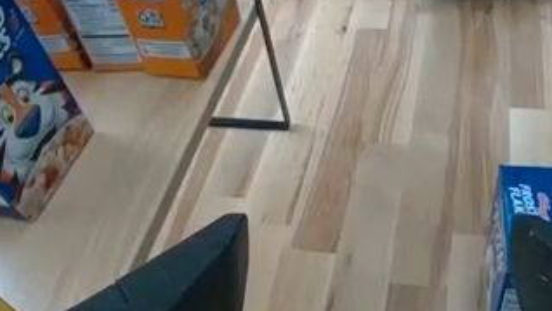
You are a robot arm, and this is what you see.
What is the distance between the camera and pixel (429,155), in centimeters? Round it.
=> Roughly 49 cm from the viewpoint.
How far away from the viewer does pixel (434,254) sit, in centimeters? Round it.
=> Looks like 43 cm.
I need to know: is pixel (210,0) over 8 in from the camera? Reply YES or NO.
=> YES
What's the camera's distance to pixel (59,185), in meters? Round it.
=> Close to 0.35 m.
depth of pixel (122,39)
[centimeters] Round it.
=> Somewhere near 38 cm.
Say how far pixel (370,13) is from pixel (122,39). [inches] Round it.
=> Around 14 in.
